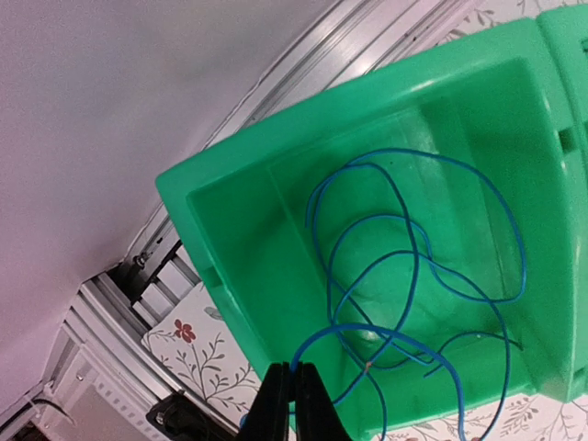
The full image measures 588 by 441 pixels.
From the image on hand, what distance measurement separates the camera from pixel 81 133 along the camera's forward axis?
0.101 metres

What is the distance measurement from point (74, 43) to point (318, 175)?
0.398 ft

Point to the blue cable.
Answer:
(367, 327)

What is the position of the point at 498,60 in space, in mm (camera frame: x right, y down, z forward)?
(52, -39, 60)

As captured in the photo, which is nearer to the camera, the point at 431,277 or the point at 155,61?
the point at 155,61

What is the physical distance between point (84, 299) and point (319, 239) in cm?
21.8

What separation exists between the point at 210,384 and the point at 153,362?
0.053 metres

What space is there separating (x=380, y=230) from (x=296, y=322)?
0.066 meters

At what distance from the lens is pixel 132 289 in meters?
0.261

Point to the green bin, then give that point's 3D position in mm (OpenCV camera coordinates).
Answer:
[230, 230], at (-20, 5, 101)

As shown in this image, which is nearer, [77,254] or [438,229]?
[438,229]

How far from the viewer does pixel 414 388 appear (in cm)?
15.0

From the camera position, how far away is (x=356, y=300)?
168 millimetres

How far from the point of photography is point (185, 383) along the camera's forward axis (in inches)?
8.76

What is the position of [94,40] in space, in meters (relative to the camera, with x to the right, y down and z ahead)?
(-0.060, -0.053, 0.072)

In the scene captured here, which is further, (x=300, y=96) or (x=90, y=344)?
(x=90, y=344)

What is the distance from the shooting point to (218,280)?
9.1cm

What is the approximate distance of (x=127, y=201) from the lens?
0.188 meters

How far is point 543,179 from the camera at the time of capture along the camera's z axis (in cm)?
7.4
